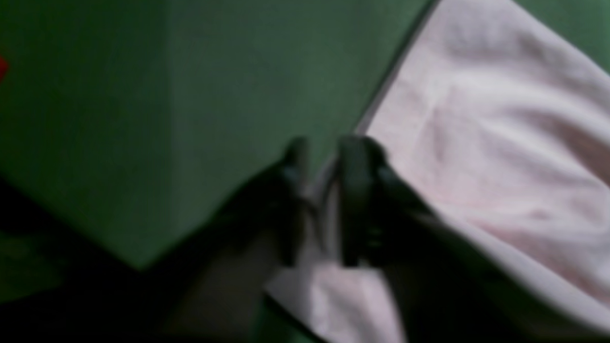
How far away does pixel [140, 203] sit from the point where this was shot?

Somewhere near 0.151 meters.

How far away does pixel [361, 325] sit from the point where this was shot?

Somewhere near 0.143 meters.

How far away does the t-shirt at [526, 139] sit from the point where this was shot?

Somewhere near 0.147 meters.

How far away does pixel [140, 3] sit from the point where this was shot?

Somewhere near 0.155 meters.

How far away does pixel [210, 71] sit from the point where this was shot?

Somewhere near 0.154 meters.

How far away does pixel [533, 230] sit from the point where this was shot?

Somewhere near 0.142 meters.

